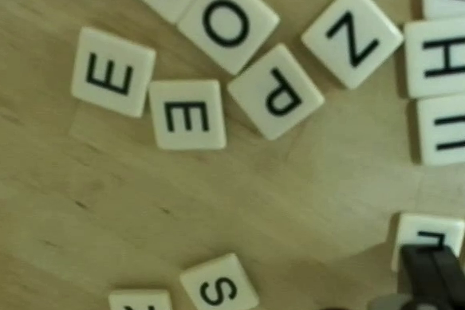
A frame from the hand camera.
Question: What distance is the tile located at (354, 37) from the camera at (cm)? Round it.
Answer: ~14 cm

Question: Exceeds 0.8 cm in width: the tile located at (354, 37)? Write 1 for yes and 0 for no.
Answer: 1

